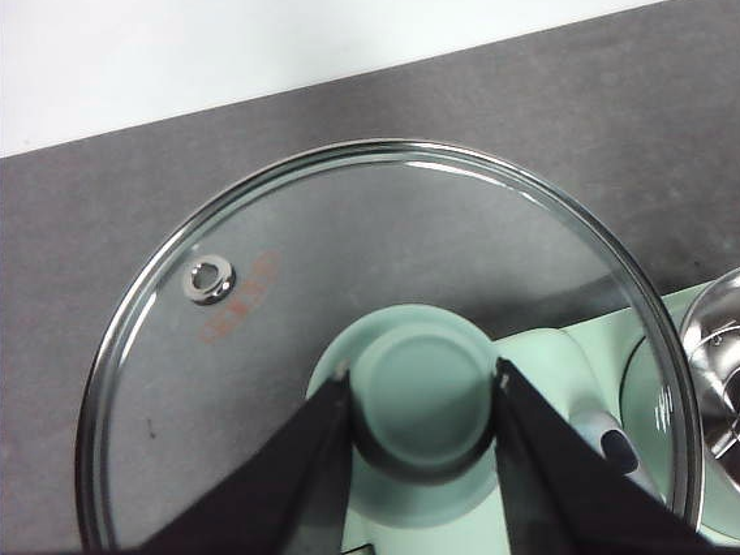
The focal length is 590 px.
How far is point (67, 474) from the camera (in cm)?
42.7
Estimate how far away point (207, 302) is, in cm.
16.1
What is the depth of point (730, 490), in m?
0.31
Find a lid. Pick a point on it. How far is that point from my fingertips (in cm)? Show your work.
Where the fingertips would meet: pixel (427, 385), depth ≈ 12.3 cm
Lid: pixel (547, 258), depth ≈ 47.4 cm
Forward = object depth - fingertip depth = 47.4 - 12.3 = 35.1 cm
Right of the fingertips ≈ 9.9 cm
Down from the fingertips ≈ -1.7 cm
Total distance = √(forward² + right² + down²) = √(35.1² + 9.9² + (-1.7)²) = 36.5 cm
